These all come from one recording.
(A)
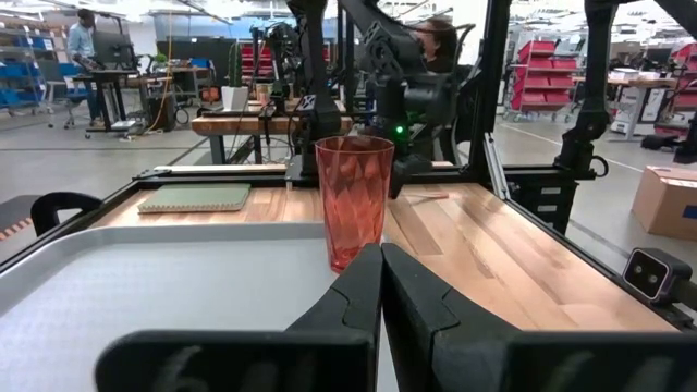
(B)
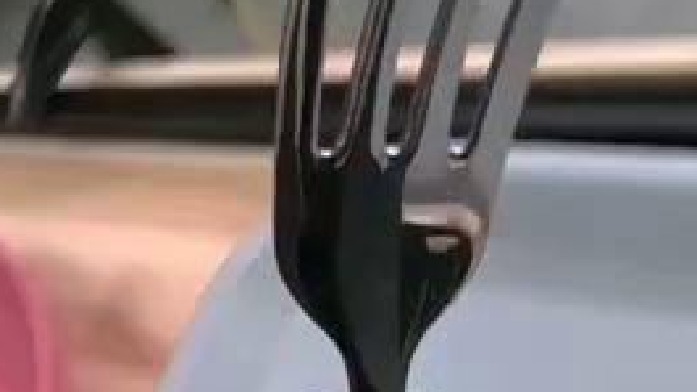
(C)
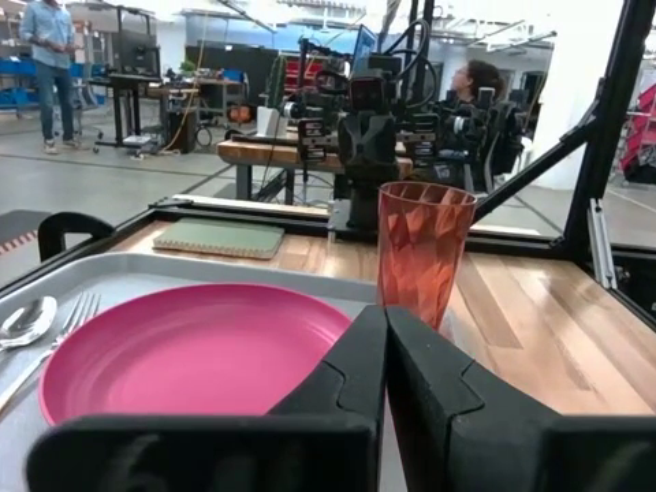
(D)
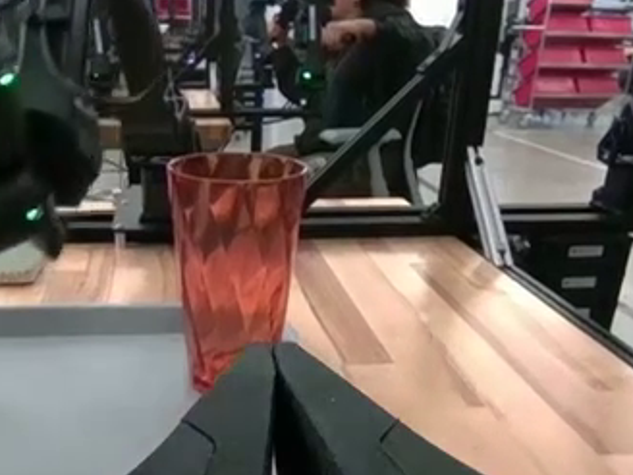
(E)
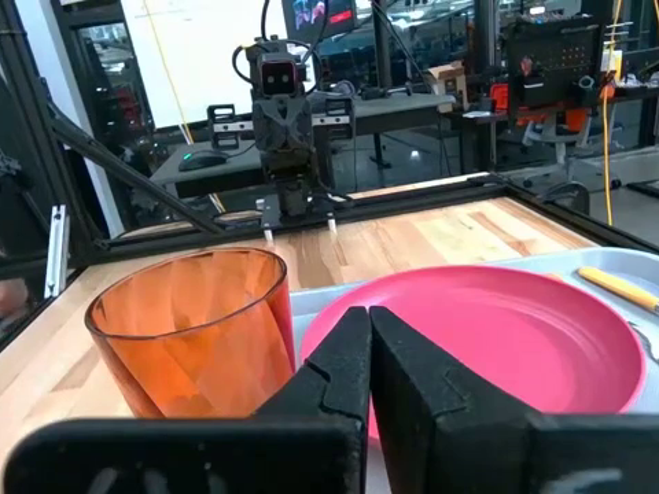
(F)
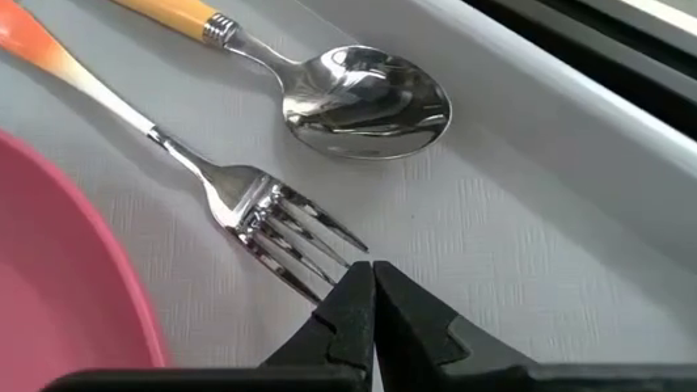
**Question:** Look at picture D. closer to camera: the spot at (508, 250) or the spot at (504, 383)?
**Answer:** spot at (504, 383)

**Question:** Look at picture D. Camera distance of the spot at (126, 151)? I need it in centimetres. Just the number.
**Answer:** 69.5

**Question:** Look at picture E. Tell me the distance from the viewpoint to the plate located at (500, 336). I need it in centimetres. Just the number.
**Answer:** 39.0

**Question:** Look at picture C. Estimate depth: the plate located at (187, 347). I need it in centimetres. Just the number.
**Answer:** 42.3

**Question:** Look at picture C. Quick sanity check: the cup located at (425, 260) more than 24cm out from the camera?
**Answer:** Yes.

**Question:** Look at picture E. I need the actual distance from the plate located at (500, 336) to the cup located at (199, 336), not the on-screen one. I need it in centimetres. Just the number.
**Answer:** 30.1

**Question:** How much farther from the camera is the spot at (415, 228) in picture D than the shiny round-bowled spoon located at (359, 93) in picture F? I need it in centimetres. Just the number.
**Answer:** 65.7

